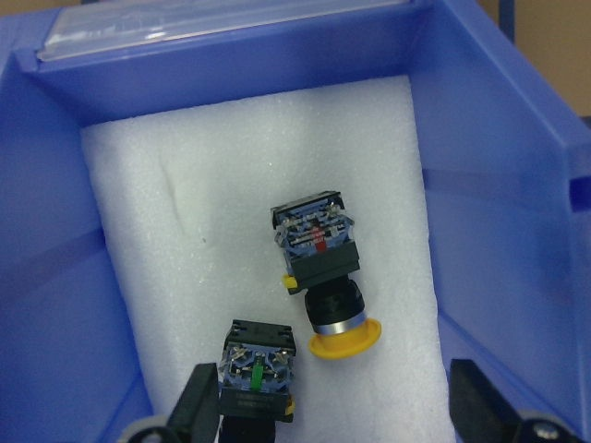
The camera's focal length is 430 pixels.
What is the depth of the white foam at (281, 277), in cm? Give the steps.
Actual span ~ 17.1 cm
Edges: (124, 299), (428, 258)
Span in pixels = sqrt((428 - 124)**2 + (299 - 258)**2) = 307 px
Distance = focal length * actual span / span in pixels = 430 * 17.1 / 307 = 24.0 cm
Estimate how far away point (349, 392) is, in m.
0.249
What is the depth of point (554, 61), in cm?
26.1
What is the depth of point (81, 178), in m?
0.221
